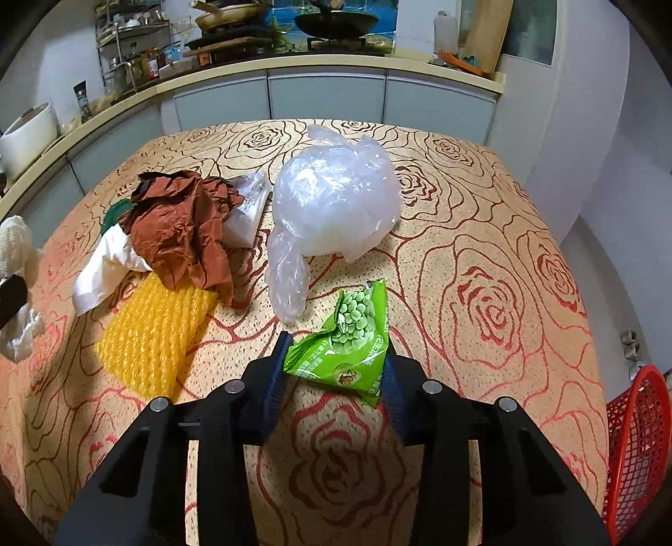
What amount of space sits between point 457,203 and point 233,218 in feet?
0.63

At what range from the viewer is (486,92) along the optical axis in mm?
566

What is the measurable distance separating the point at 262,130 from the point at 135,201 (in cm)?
27.5

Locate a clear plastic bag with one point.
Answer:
(336,206)

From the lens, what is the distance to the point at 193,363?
0.398 feet

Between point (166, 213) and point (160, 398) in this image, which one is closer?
point (160, 398)

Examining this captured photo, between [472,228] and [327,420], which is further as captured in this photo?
[472,228]

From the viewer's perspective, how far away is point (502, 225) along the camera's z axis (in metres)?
0.20

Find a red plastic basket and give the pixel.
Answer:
[639, 445]

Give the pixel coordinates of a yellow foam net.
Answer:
(151, 336)

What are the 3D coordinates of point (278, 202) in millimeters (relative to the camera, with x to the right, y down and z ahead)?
(-27, -35, 120)

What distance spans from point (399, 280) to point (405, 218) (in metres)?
0.07

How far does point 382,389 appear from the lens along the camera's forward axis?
100 mm

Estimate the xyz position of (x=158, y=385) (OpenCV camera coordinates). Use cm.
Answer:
(-8.9, 5.5, 10.0)

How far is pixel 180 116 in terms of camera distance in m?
0.68

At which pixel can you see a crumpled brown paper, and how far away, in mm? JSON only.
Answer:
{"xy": [181, 235], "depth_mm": 111}

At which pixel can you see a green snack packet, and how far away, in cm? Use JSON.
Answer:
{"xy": [353, 340], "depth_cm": 10.2}

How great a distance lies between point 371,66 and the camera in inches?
22.56

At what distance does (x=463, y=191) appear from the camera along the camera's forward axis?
0.23m

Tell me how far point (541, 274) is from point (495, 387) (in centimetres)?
11.5

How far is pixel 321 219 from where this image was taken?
11.5 centimetres

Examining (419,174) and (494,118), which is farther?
(494,118)
